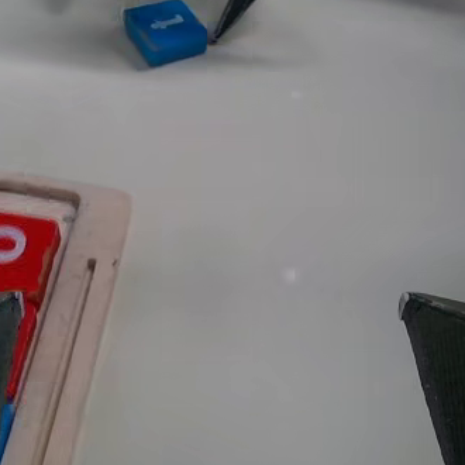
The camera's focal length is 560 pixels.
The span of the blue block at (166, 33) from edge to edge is 0.032 metres.
